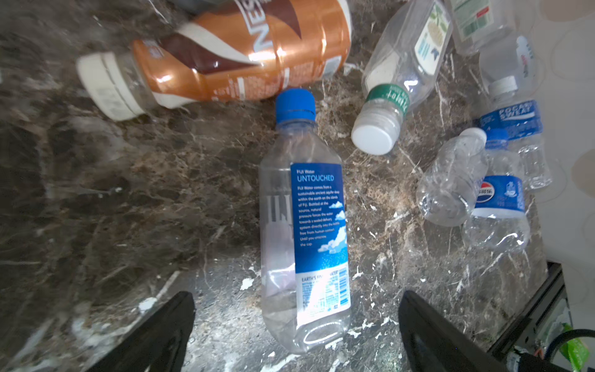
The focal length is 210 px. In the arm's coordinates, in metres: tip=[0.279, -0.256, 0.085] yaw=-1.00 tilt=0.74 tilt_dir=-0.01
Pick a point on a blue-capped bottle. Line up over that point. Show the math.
Blue-capped bottle: at (304, 301)
Where the gripper would land: (263, 281)
Offset right in the picture ≈ 0.020 m
Offset up in the picture ≈ -0.009 m
Picture right, in the arm's axes = (cos(yaw), sin(yaw)) = (cos(-1.00), sin(-1.00)) = (0.540, -0.841)
Picture up, in the arm's axes = (-sin(yaw), cos(yaw)) = (0.841, 0.540)
Move = offset right · picture right + offset up · picture up = 0.020 · (0.540, -0.841) + (-0.009) · (0.841, 0.540) = (0.003, -0.022) m
Target = tip + move = (0.279, -0.256) + (0.003, -0.022) = (0.282, -0.278) m
Distance to move = √(0.003² + (-0.022)²) = 0.022 m
Lined up already (within 0.02 m)? 0.022 ≥ 0.02, so no
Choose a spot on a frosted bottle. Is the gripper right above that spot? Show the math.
Frosted bottle: at (457, 151)
Where the gripper would land: (263, 281)
Offset right in the picture ≈ 0.266 m
Offset up in the picture ≈ 0.116 m
Picture right, in the arm's axes = (cos(yaw), sin(yaw)) = (cos(-1.00), sin(-1.00)) = (0.540, -0.841)
Picture up, in the arm's axes = (-sin(yaw), cos(yaw)) = (0.841, 0.540)
Move = offset right · picture right + offset up · picture up = 0.266 · (0.540, -0.841) + 0.116 · (0.841, 0.540) = (0.241, -0.161) m
Target = tip + move = (0.279, -0.256) + (0.241, -0.161) = (0.520, -0.417) m
Distance to move = √(0.241² + (-0.161)²) = 0.290 m
Lined up (within 0.02 m)? 0.290 ≥ 0.02, so no
